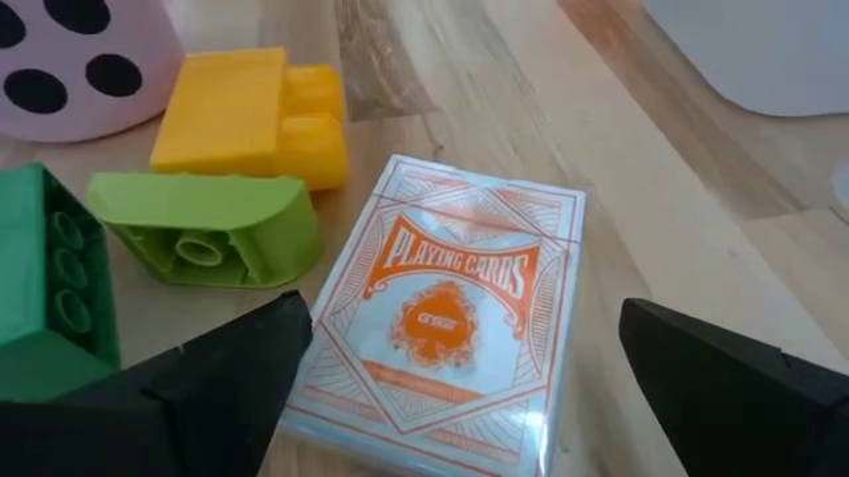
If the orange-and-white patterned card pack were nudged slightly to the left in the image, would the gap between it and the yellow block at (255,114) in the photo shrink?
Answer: Yes.
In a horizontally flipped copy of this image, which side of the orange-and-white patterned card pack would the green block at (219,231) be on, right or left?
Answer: Right.
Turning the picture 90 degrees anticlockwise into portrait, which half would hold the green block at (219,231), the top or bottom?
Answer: Bottom.
